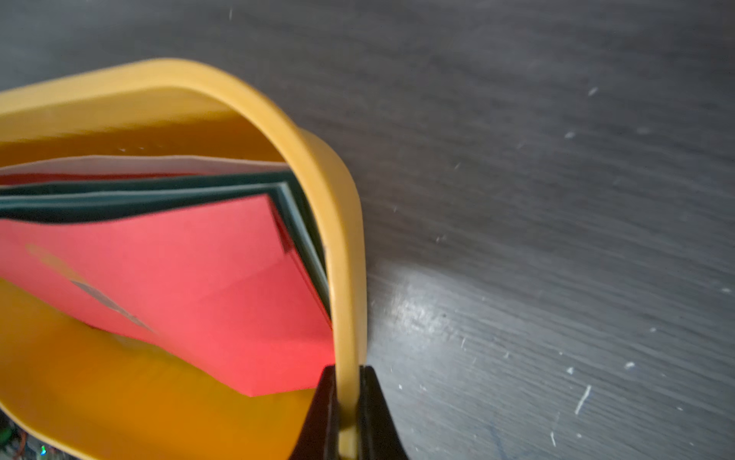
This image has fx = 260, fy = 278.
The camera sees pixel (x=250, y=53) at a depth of 123 millimeters.
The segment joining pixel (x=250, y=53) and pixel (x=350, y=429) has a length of 150 millimeters.
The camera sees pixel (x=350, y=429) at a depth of 74 millimeters.
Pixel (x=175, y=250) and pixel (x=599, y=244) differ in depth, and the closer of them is pixel (x=175, y=250).
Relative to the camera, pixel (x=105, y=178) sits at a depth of 90 millimeters.
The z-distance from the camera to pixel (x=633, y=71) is 86 millimeters.
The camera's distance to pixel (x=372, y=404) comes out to 74 millimeters.
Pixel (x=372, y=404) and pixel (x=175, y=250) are 73 millimeters apart.
